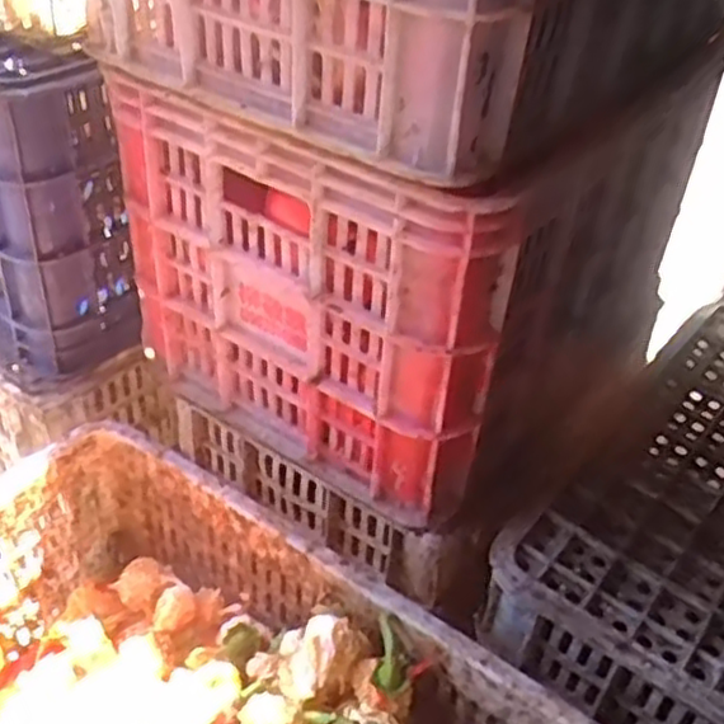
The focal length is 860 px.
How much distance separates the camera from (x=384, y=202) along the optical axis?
0.528m

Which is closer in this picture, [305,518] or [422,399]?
[422,399]

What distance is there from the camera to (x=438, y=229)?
0.523 meters

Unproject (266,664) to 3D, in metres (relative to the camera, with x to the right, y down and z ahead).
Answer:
(-0.077, 0.242, 0.683)

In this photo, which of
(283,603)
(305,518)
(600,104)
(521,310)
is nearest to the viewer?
(600,104)

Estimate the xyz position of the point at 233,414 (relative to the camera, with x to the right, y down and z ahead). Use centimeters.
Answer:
(-11.5, 4.7, 76.3)

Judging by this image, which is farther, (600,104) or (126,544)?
(126,544)

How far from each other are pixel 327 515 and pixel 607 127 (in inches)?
15.82

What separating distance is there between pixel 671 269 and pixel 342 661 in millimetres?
1662

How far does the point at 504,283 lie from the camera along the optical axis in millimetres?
563

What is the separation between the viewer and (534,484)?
728 mm

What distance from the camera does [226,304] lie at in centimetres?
68.9

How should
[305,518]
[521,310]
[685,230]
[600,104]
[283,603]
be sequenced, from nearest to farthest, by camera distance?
[600,104] < [521,310] < [283,603] < [305,518] < [685,230]

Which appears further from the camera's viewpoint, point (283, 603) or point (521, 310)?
point (283, 603)

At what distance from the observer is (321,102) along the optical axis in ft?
1.728

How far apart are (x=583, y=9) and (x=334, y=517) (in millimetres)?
456

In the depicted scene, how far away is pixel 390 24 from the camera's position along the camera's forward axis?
46.5 centimetres

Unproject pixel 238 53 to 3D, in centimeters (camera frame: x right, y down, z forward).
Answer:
(-7.9, -19.6, 54.9)

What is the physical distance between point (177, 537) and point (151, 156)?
0.348 meters

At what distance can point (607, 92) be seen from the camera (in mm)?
589

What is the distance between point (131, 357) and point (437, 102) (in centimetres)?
47.7

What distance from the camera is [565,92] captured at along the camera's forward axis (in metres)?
0.551

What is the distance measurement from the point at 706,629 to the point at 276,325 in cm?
40.2
